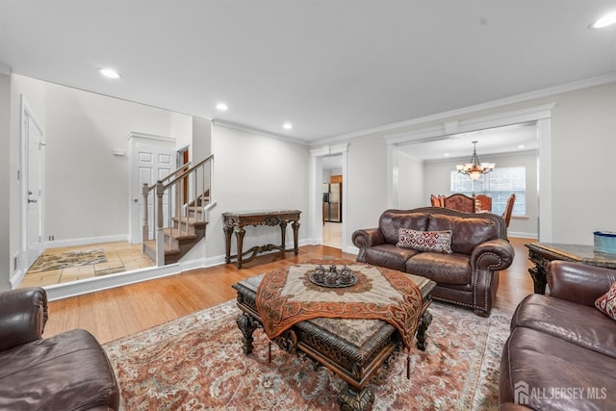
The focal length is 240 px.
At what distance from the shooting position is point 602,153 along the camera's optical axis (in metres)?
2.56

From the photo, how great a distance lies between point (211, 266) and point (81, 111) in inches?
170

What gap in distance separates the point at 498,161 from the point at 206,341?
325 inches

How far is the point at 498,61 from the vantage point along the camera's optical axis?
2.25 m

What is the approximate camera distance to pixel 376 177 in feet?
14.5

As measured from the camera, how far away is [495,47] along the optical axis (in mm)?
2051

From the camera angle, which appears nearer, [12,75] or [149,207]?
[12,75]

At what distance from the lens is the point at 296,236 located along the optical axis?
15.2ft

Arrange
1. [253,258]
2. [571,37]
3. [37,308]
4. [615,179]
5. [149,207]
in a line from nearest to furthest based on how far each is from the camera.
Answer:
[37,308] → [571,37] → [615,179] → [253,258] → [149,207]

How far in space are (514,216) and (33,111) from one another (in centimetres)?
1020

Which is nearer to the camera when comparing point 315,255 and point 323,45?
point 323,45

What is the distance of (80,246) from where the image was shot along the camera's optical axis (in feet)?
15.5

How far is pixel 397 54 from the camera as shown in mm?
2156

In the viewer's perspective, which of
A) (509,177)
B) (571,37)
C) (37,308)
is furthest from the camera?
(509,177)

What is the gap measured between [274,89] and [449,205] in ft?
12.5

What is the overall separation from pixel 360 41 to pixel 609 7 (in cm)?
164

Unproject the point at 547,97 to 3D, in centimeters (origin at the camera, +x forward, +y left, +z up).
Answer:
(285, -283, 128)

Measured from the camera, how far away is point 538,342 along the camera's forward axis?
43.1 inches

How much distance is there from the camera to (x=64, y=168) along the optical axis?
15.4 feet

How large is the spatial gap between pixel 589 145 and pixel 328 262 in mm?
3147

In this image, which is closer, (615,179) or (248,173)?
(615,179)

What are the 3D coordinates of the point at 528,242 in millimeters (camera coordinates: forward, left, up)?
(5883, -5404, -895)

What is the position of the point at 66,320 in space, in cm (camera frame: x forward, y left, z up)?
(218, 219, -104)
